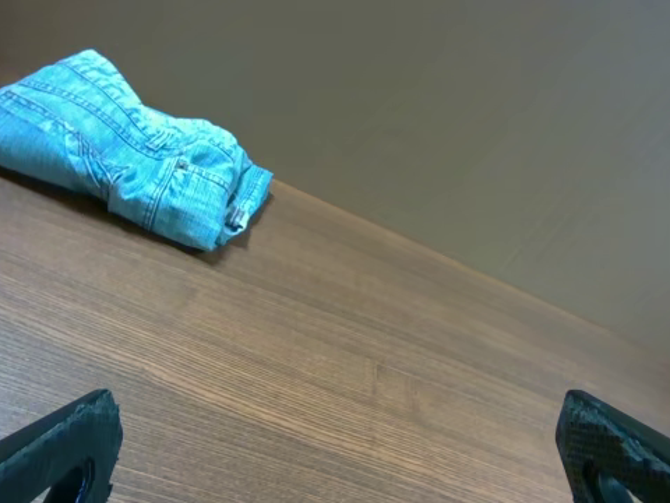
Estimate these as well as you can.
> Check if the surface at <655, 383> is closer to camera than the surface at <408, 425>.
no
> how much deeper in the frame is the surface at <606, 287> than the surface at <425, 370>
226 millimeters
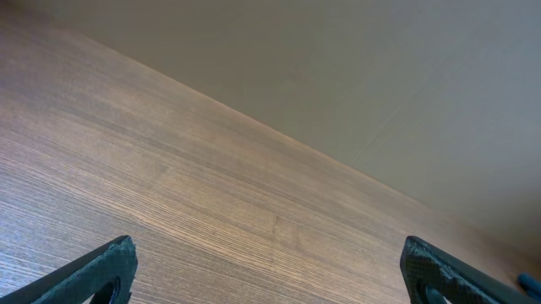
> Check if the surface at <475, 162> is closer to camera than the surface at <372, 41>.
no
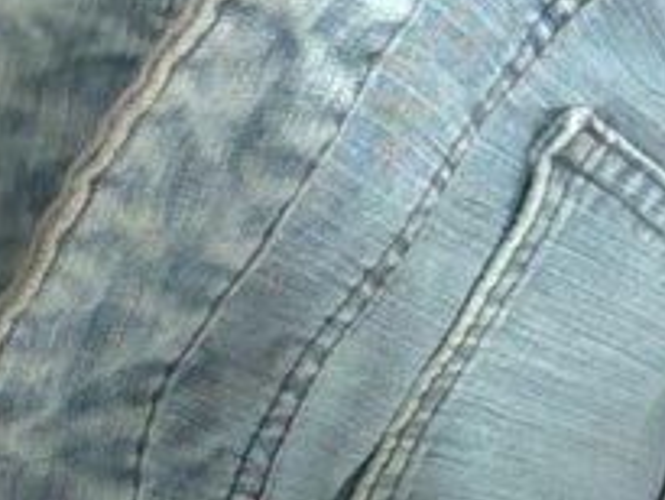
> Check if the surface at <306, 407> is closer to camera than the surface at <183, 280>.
no
